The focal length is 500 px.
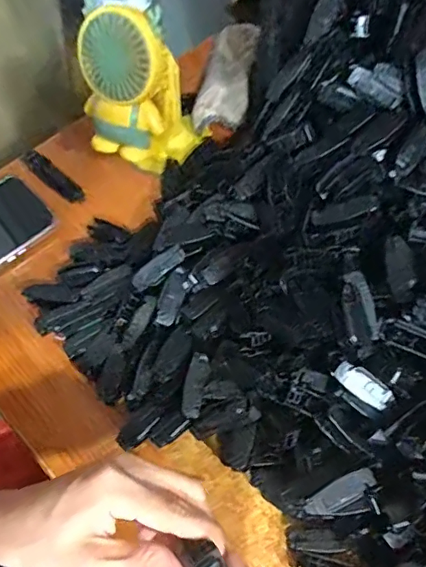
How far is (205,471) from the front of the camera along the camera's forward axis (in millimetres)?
362

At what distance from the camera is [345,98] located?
1.392 feet

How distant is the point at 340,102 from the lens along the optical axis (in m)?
0.425

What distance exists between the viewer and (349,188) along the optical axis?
38.9 centimetres

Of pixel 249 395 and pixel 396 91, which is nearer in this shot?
pixel 249 395

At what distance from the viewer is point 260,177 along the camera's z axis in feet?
1.389

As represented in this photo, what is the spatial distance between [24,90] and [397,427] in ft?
2.308

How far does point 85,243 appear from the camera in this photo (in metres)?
0.469

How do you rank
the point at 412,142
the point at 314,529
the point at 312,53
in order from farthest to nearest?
the point at 312,53 → the point at 412,142 → the point at 314,529

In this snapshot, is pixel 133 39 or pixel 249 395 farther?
pixel 133 39

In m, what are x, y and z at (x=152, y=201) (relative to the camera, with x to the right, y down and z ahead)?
(-0.058, -0.075, 0.497)

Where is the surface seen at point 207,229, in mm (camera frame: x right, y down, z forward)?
(-5, -41, 412)

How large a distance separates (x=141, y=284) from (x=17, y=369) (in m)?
0.128

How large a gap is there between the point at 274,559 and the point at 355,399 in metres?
0.127

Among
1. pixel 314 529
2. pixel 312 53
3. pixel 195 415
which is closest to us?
pixel 314 529

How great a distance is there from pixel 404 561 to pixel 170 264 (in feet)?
0.894

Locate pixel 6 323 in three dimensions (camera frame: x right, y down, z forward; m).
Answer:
(-0.183, 0.038, 0.449)

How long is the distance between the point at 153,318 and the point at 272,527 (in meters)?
0.181

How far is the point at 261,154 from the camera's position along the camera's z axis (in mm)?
434

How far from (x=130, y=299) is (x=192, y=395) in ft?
0.336

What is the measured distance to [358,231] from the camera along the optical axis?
0.374 meters

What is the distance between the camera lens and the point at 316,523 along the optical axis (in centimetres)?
32.3
